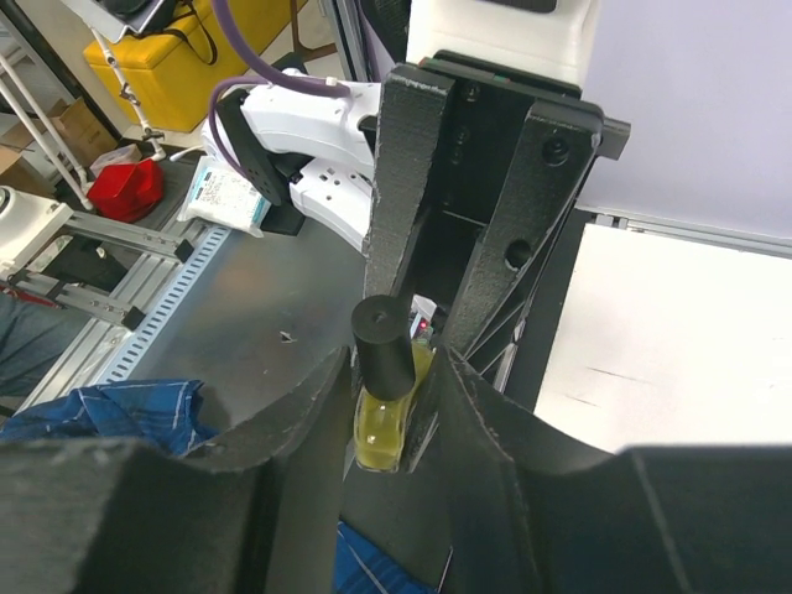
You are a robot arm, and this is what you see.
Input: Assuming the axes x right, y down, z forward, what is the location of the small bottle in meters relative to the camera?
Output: (-0.001, 0.016, 0.125)
